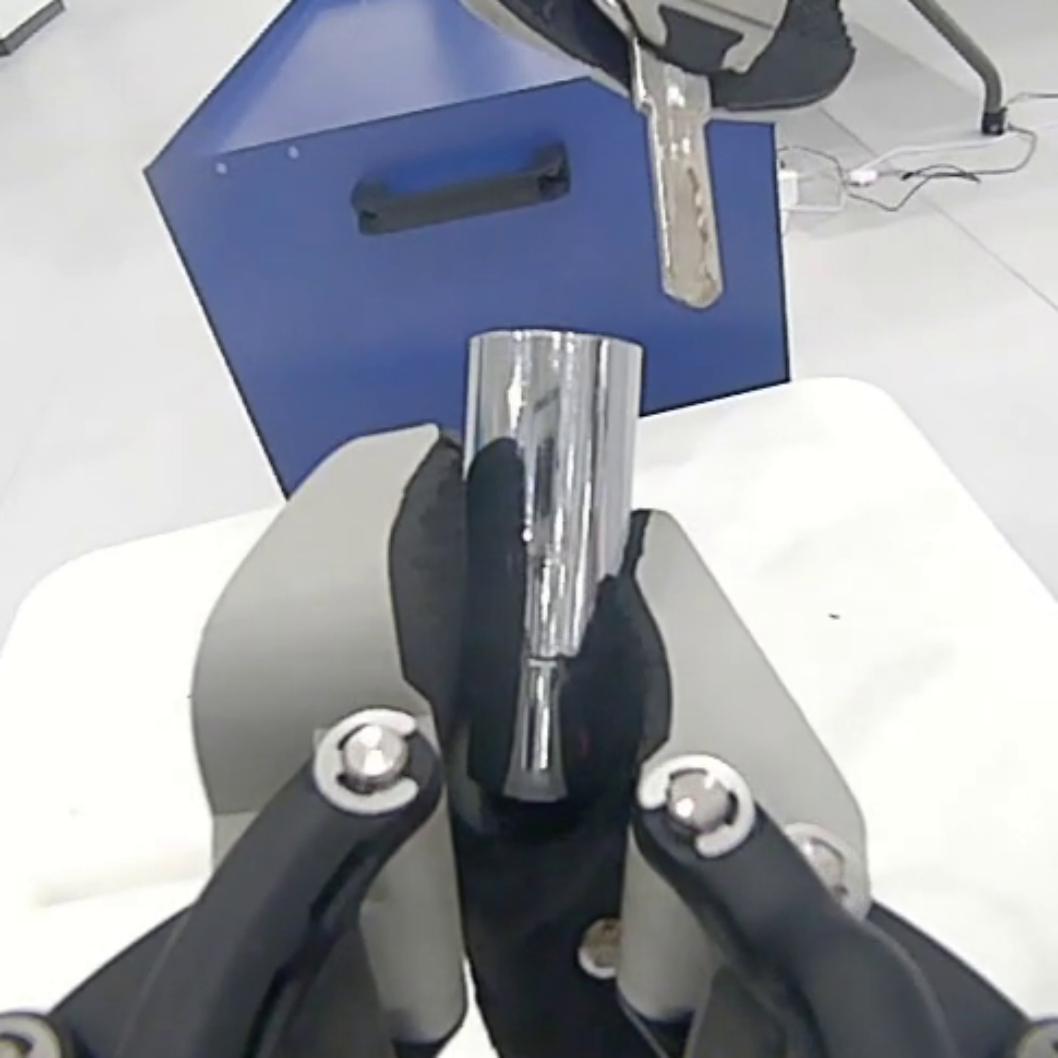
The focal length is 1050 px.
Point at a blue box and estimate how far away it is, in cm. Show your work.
Position in the image: (391, 184)
Opposite edges: (184, 257), (771, 135)
Size in the image = √((771 - 184)² + (257 - 135)²) = 600 px
Physical size ≈ 39.9 cm
Distance = focal length · physical size / size in the image = 1050 · 39.9 / 600 = 69.8 cm
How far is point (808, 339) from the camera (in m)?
1.950
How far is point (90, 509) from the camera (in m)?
1.927
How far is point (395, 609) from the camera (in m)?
0.094
